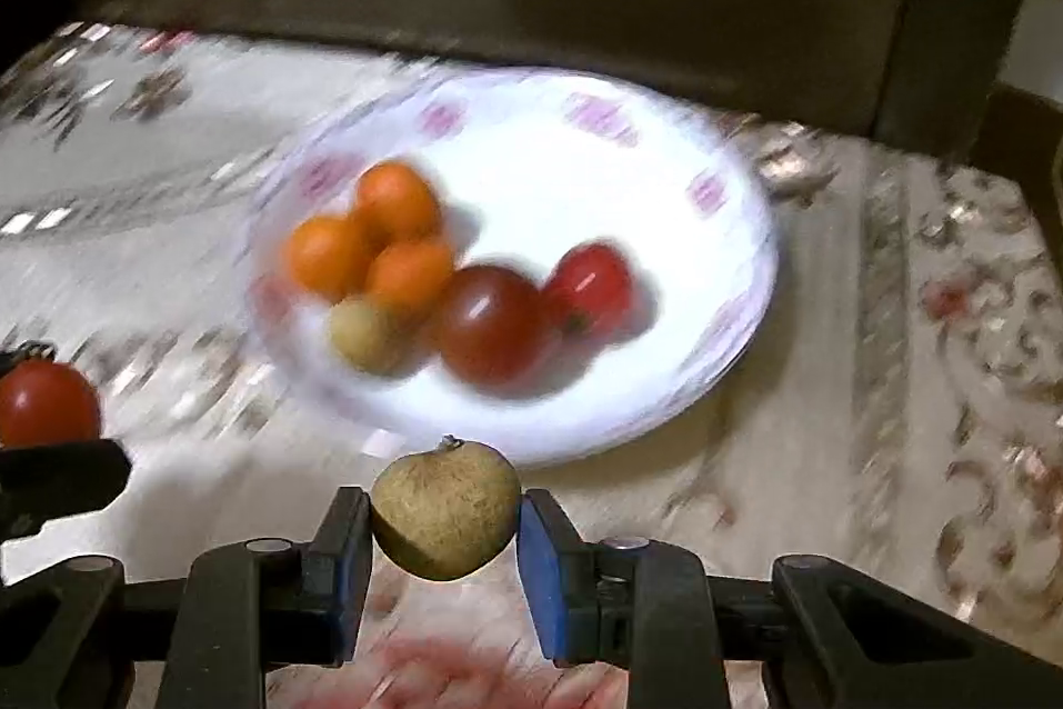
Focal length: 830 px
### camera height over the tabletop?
about 218 millimeters

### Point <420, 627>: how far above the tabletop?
about 0 millimeters

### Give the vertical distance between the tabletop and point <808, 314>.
about 0 millimeters

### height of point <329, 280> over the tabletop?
about 23 millimeters

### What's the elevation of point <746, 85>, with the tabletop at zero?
about 16 millimeters

